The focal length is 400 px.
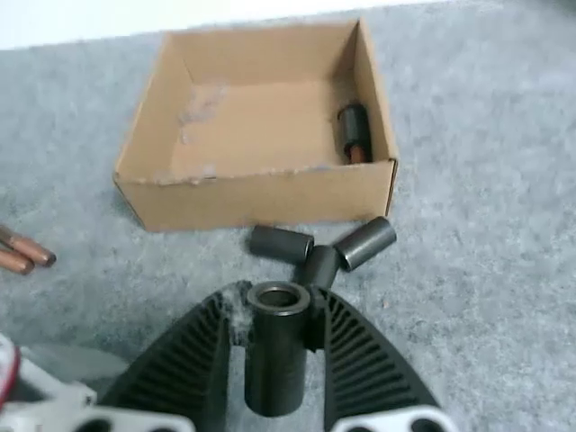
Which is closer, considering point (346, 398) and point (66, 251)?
point (346, 398)

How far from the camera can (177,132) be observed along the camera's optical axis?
1.012 ft

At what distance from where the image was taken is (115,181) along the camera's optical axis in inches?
8.62

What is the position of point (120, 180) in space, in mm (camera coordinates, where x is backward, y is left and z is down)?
(-218, 96, -19)

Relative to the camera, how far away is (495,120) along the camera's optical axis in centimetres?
29.8

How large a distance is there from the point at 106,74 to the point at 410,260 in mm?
331

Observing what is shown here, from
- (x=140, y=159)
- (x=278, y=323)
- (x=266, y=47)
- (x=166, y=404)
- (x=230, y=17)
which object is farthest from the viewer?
(x=230, y=17)

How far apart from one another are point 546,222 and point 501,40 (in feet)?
0.678

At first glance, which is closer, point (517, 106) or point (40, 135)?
point (517, 106)

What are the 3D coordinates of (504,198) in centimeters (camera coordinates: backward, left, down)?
(-25.2, -12.7, -1.1)

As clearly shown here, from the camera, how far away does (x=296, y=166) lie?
0.284m

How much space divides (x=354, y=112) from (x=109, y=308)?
7.91 inches

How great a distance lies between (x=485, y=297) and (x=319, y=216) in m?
0.101

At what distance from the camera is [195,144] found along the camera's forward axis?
306 mm

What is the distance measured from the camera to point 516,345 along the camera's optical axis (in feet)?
0.642

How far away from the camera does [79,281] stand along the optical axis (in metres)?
0.241

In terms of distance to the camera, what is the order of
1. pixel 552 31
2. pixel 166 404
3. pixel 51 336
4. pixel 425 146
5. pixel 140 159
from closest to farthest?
pixel 166 404, pixel 51 336, pixel 140 159, pixel 425 146, pixel 552 31

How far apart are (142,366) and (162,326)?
0.466ft

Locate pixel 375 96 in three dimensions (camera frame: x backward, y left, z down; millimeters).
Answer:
(-254, -48, -75)

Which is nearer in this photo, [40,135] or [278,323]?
[278,323]

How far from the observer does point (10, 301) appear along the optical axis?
235 mm

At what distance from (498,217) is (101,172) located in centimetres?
27.2

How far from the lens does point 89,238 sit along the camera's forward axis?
260 millimetres
